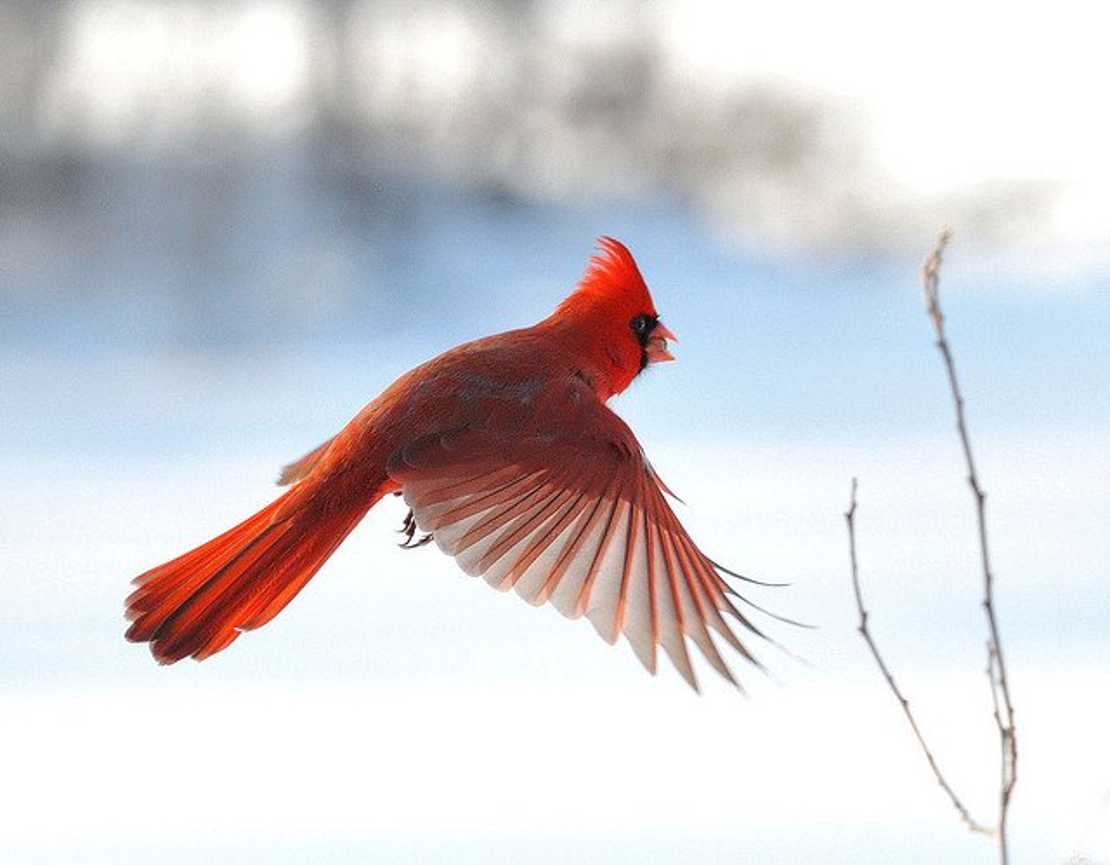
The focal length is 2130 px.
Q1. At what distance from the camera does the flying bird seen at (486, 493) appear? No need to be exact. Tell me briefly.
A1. 74 cm or so.

